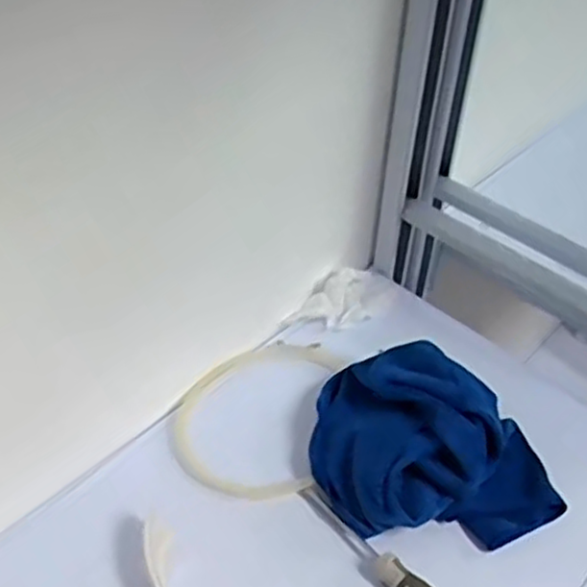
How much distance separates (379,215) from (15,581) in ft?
1.742

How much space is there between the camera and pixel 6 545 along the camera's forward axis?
63.3cm

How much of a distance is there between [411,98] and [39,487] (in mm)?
558

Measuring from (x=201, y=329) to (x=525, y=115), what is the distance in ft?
1.798

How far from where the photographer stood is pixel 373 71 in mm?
732

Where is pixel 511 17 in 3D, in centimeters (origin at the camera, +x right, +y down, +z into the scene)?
(27.4, -34.7, 92.2)

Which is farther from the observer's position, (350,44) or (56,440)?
(56,440)

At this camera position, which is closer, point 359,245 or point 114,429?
point 114,429

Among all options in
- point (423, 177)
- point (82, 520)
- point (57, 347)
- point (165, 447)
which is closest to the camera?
point (82, 520)

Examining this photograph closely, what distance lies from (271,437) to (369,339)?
0.170 meters

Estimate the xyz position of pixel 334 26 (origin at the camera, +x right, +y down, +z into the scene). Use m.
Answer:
(0.038, -0.245, 0.681)

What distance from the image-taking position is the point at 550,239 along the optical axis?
82.5cm

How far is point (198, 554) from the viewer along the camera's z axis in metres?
0.666

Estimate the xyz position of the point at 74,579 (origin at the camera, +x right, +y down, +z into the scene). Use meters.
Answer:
(-0.176, 0.231, 0.612)

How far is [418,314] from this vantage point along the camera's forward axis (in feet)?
2.873

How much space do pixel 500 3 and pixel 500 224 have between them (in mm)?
290

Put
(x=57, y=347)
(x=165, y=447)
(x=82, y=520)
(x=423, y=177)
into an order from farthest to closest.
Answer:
(x=423, y=177) → (x=57, y=347) → (x=165, y=447) → (x=82, y=520)

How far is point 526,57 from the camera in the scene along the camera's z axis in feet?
3.085

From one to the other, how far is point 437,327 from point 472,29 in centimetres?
33.4

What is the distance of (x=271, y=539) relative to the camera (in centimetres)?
68.4

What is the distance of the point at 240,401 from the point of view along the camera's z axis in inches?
30.20

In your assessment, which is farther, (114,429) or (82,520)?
(114,429)

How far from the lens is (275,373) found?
79.2 cm
